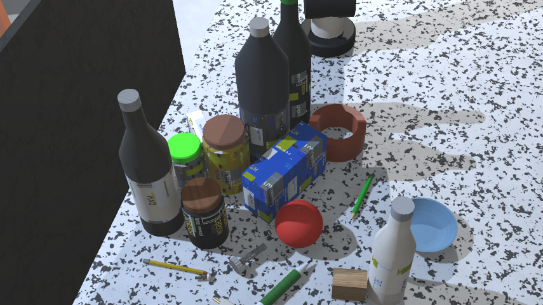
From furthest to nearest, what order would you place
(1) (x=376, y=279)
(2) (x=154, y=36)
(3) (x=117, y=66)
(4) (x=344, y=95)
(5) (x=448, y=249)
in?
(2) (x=154, y=36)
(3) (x=117, y=66)
(4) (x=344, y=95)
(5) (x=448, y=249)
(1) (x=376, y=279)

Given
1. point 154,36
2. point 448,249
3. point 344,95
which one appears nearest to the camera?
point 448,249

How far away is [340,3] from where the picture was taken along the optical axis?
1282mm

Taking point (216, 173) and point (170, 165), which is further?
point (216, 173)

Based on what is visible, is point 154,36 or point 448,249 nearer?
point 448,249

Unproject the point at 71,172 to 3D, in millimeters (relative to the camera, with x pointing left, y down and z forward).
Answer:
(435, 43, 1372)

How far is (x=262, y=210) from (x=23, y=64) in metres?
0.504

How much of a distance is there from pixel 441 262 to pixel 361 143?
0.872ft

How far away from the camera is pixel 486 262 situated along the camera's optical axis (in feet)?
3.383

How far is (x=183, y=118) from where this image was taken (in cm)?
126.8

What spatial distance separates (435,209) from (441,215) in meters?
0.013

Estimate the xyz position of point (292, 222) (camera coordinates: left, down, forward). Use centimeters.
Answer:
(-3.4, 11.2, 101.3)

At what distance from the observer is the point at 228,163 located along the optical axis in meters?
1.067

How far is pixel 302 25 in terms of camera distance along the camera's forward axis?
1393mm

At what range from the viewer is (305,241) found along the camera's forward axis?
3.345 ft

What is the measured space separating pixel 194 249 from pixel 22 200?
37.6 centimetres

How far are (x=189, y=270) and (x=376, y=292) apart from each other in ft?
1.001

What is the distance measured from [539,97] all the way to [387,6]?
1.364 feet

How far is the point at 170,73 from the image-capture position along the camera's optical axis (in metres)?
1.859

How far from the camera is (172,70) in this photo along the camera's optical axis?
187.1 centimetres

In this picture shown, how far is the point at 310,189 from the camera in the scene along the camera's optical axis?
3.747 ft

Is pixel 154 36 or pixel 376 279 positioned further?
pixel 154 36

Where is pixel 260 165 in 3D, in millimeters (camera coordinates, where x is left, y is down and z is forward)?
(18, 21, 1060)
